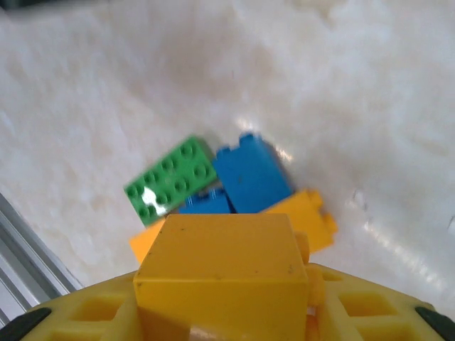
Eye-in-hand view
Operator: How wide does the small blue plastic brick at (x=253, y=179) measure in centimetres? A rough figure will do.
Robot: About 3 cm.
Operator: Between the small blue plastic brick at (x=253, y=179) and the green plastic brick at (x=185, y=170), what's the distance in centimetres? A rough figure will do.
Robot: That's roughly 5 cm.
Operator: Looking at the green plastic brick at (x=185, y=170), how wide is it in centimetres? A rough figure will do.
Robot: I'd put it at 3 cm.
